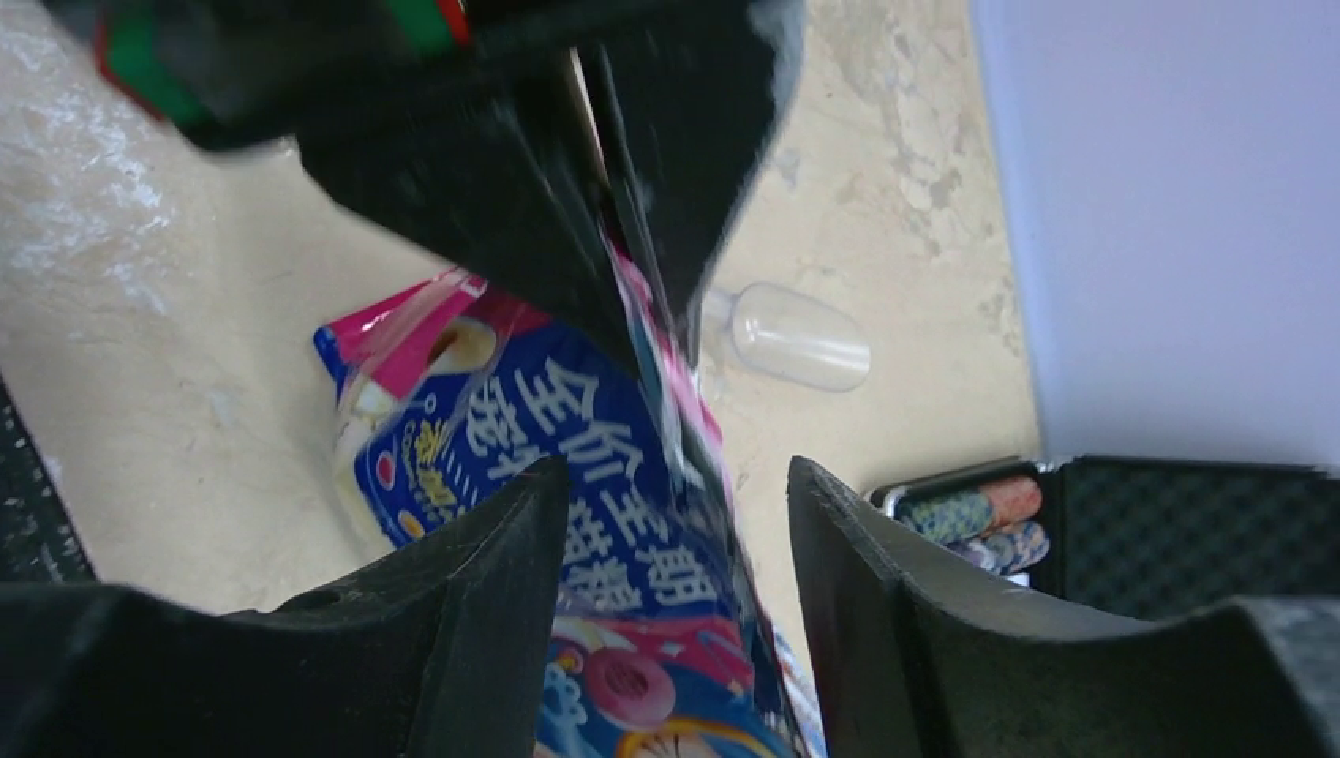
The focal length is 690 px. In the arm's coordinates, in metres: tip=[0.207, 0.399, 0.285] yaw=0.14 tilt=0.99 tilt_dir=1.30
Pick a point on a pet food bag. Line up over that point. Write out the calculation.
Pet food bag: pixel (481, 390)
Spot straight below the gripper: (623, 500)
Error right in the image ≈ -0.026 m
Error up in the image ≈ 0.028 m
Image right, in the arm's axes = (cos(yaw), sin(yaw)) = (cos(0.14), sin(0.14)) = (0.990, 0.140)
Image up, in the arm's axes = (-sin(yaw), cos(yaw)) = (-0.140, 0.990)
Move = error right × image right + error up × image up = -0.026 × (0.990, 0.140) + 0.028 × (-0.140, 0.990) = (-0.030, 0.024) m
Target = tip + move = (0.207, 0.399) + (-0.030, 0.024) = (0.177, 0.423) m
Length of the move = √((-0.030)² + 0.024²) = 0.038 m
Already lined up (within 0.02 m)? 0.038 ≥ 0.02, so no
